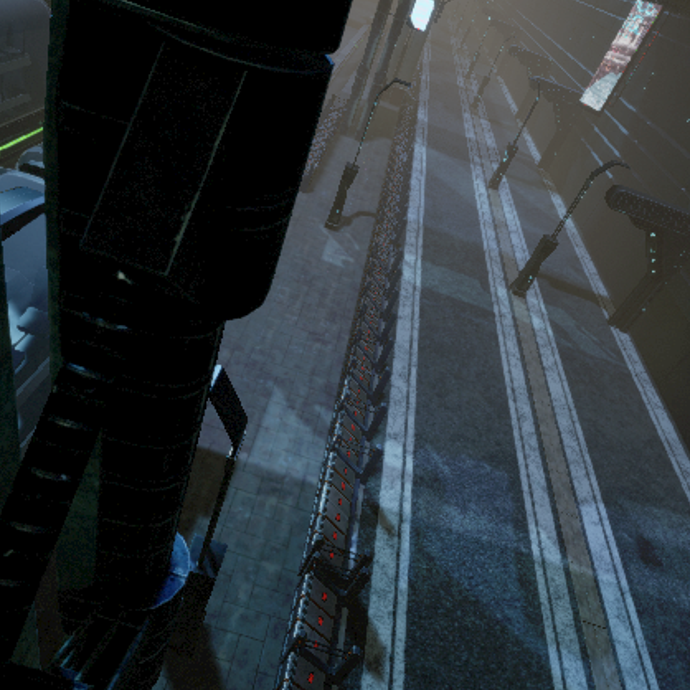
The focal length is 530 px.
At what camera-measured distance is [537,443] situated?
47.5ft

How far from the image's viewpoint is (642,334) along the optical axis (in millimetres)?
20114

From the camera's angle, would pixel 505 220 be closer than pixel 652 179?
No

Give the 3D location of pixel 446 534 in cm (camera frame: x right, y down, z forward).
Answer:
(213, 394, 1140)

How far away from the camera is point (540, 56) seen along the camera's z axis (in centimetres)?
4093

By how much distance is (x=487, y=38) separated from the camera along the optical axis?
76.9 meters

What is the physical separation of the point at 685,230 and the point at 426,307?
30.2ft

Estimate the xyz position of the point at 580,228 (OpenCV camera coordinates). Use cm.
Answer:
(1244, -620, 2788)

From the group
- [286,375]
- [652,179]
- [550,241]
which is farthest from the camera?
[652,179]

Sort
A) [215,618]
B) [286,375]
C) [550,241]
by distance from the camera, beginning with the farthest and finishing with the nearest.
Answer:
[550,241] → [286,375] → [215,618]

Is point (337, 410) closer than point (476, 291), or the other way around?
point (337, 410)

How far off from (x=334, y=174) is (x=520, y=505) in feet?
54.3

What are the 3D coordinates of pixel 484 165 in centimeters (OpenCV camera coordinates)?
(839, -1080, 3133)

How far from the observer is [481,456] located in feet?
43.9

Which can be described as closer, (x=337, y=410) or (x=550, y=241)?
(x=337, y=410)

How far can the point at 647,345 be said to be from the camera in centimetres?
1964

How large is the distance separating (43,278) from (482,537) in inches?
385

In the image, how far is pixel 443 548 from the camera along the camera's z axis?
11110 millimetres

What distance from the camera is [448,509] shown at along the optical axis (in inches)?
468

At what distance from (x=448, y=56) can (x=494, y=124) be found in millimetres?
23163

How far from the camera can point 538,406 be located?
1557 centimetres

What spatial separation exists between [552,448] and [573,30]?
38.1 metres

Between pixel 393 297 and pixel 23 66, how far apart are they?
1340 cm
